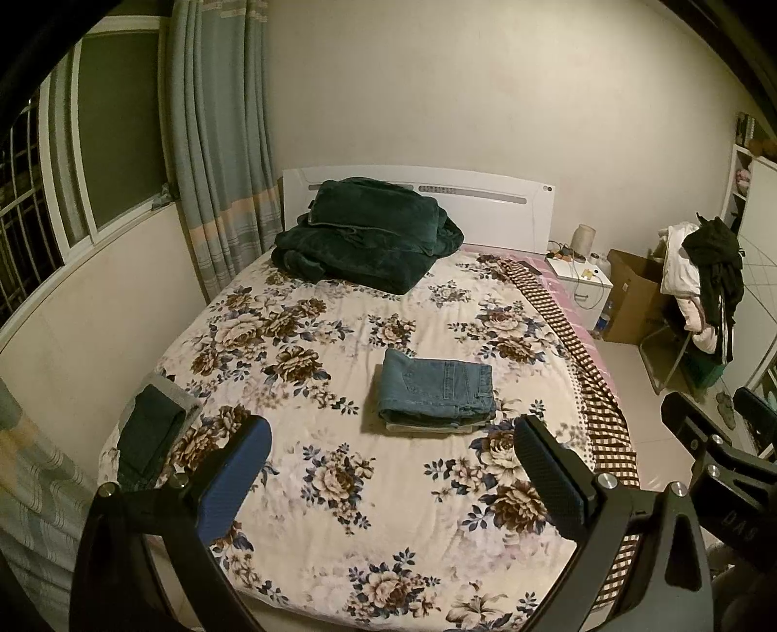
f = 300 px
Please estimate the real-world length of the pants located at <436, 389>, taking its longest visible dimension. I need it in cm.
=> 31.9
Roughly how far is the bed located at <340, 511> from the pants located at <436, 389> in the actual scene in cm?
=> 40.7
Next: the bed located at <340, 511> or the dark green blanket located at <364, 238>, which is closer to the camera?
=> bed
Estimate the distance that separates the dark folded garment located at <148, 435> and the white headboard located at <486, 214>. I need it in cm.
=> 202.4
